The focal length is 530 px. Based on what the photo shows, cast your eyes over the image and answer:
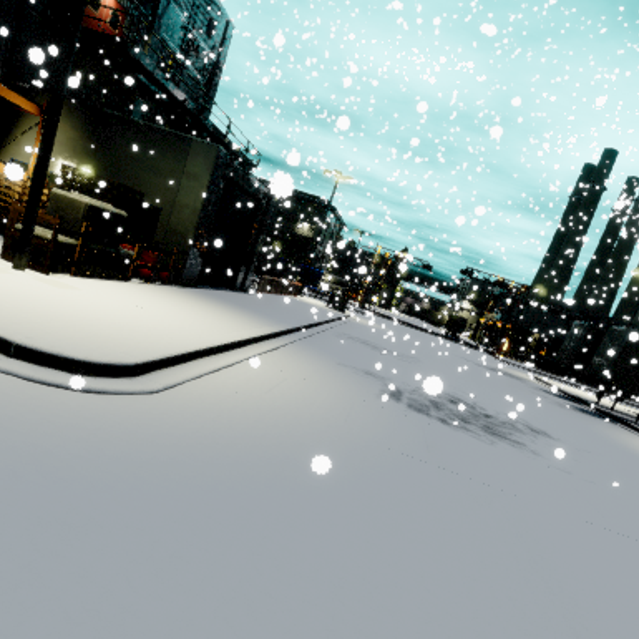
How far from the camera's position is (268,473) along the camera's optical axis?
5.28m

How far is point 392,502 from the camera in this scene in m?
5.65

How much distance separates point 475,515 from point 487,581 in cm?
170

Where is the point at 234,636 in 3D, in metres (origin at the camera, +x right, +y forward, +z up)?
(-0.47, 2.79, -1.78)

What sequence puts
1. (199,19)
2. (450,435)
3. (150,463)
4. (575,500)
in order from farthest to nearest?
(199,19), (450,435), (575,500), (150,463)

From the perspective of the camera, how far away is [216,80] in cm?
3532

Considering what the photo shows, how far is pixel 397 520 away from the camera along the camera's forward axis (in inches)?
204

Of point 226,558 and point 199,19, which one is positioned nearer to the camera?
point 226,558

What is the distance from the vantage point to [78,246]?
12.5 m

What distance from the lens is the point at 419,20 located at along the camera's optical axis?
15.4m

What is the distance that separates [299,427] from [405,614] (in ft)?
12.8

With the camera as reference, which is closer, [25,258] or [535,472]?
[535,472]

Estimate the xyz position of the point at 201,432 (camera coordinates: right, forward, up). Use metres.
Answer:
(-1.33, 5.85, -1.30)

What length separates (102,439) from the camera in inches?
190

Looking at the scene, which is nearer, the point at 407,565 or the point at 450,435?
the point at 407,565

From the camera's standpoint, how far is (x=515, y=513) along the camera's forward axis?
6.70m

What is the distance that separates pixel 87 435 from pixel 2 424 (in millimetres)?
696

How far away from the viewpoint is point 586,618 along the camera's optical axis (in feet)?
14.5

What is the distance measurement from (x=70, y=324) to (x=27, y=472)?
170 inches

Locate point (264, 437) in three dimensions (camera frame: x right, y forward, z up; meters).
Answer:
(-0.68, 6.40, -1.48)

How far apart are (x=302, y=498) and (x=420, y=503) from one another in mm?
1671

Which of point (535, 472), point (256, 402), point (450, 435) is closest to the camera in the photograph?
point (256, 402)

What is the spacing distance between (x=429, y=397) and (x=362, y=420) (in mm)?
5683
